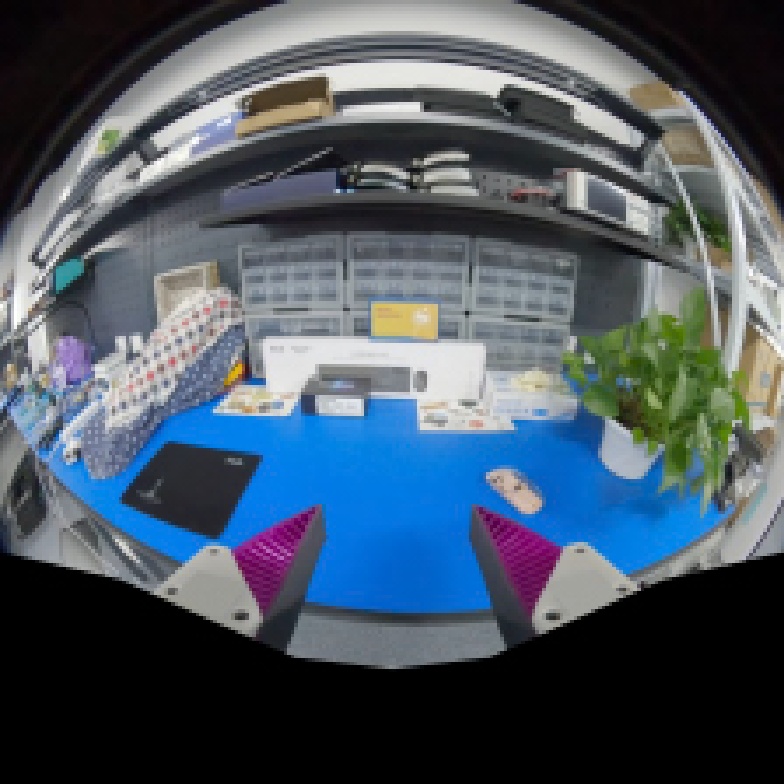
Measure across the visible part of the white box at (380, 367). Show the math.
Physical size ~ 54.1 cm
Opposite edges: (263, 361), (483, 374)
Apparent size = sqrt((483 - 263)**2 + (374 - 361)**2) = 220 px
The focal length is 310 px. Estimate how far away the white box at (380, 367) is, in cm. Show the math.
Distance from the camera = focal length * physical size / apparent size = 310 * 54.1 / 220 = 76.2 cm
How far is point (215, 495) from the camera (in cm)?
42.4
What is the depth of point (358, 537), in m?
0.38
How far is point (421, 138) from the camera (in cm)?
61.6
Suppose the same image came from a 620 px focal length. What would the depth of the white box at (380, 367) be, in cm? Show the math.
Distance from the camera = focal length * physical size / apparent size = 620 * 54.1 / 220 = 152.5 cm
